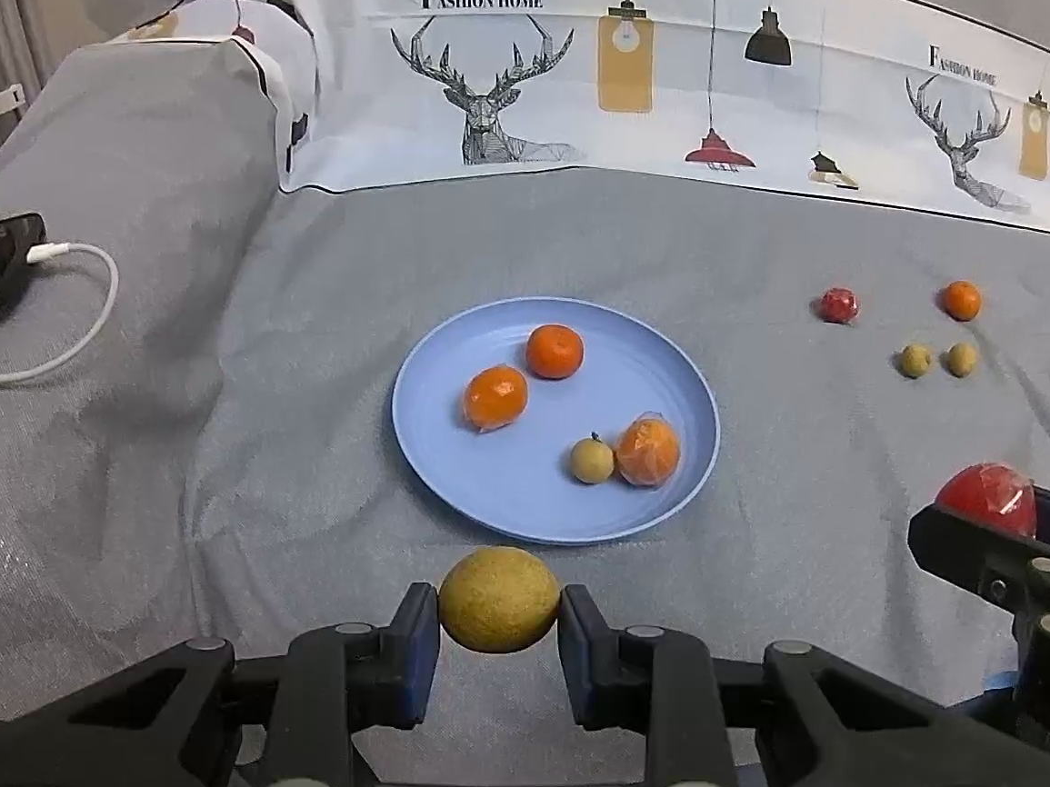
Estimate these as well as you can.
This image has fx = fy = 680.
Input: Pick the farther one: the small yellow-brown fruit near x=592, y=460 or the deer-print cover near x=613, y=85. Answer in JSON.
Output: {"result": "deer-print cover"}
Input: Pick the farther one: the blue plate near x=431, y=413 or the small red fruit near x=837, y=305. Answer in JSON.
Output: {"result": "small red fruit"}
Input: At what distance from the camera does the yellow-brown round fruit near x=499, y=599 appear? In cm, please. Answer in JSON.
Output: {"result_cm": 13.9}
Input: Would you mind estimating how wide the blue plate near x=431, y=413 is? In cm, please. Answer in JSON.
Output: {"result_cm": 20.4}
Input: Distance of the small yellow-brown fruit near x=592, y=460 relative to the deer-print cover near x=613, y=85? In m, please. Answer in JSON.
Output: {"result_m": 0.498}
